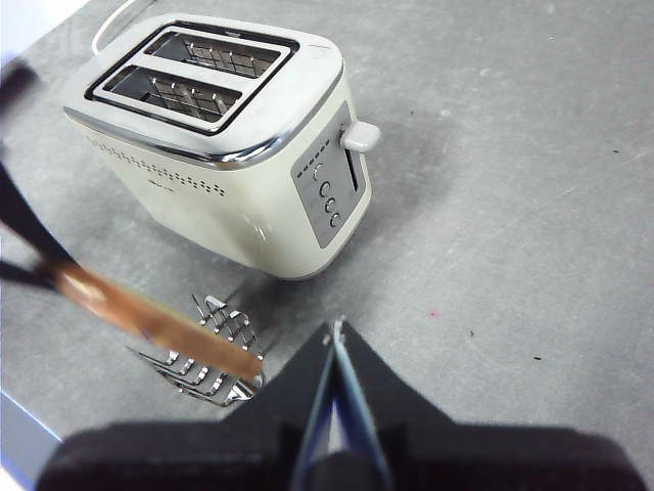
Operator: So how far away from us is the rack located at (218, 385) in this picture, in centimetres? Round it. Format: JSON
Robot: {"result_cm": 41}
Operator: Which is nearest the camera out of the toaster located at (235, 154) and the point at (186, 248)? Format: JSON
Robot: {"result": "toaster located at (235, 154)"}
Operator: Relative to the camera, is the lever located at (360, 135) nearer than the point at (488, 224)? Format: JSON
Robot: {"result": true}
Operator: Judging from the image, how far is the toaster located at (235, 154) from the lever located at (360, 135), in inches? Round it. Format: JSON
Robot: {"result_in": 4}
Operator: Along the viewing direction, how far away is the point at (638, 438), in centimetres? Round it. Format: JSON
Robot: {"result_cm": 32}
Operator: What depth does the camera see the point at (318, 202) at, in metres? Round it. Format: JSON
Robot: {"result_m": 0.38}
